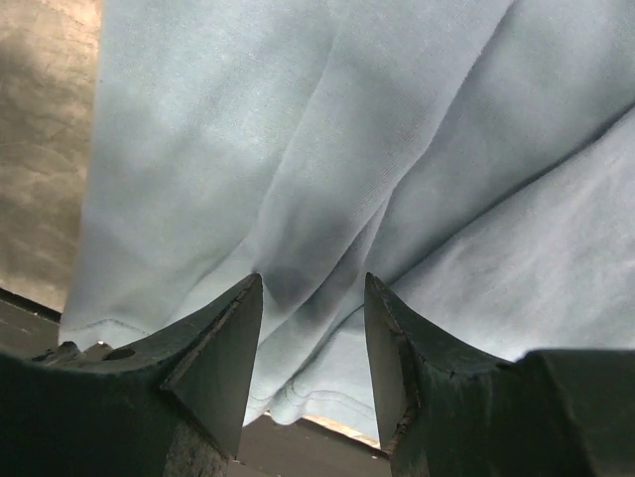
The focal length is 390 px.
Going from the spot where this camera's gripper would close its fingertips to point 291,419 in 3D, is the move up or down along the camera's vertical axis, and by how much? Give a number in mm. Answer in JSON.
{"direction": "down", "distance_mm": 77}

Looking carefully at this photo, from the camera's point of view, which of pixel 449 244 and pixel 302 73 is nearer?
pixel 302 73

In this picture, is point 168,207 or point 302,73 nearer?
point 302,73

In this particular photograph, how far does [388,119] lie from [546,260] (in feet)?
0.30

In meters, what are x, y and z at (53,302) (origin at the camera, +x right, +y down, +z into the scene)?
(-0.137, 0.033, 0.194)

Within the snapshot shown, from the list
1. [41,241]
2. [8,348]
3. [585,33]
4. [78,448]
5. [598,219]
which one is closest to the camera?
[78,448]

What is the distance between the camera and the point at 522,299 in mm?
167

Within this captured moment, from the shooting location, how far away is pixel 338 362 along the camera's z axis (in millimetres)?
186

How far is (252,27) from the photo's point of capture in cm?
11.2

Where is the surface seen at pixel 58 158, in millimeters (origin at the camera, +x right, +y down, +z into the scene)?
(-101, -29, 145)

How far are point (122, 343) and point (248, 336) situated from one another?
0.10 meters

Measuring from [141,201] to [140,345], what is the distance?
86mm

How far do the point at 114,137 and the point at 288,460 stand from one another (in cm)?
23.1

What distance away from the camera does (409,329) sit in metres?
0.09

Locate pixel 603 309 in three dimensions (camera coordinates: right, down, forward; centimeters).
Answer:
(12.0, 3.1, 16.6)

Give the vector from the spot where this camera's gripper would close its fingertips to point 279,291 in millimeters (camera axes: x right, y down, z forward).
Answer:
(-14, 4, 10)

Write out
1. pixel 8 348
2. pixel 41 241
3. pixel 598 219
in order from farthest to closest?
1. pixel 8 348
2. pixel 41 241
3. pixel 598 219

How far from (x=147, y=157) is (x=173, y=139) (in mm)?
14

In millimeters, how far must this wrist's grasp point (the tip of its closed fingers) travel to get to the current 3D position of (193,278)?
56

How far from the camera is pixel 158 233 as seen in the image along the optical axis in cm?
15.8

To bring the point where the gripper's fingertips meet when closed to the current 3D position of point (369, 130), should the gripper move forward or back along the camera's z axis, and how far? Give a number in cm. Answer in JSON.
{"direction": "back", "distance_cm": 3.0}

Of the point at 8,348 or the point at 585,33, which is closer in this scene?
the point at 585,33

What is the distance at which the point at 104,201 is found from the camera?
15.4 centimetres

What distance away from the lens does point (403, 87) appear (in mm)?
110

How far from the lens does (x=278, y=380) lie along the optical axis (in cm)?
18.0

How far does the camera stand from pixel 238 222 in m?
0.15
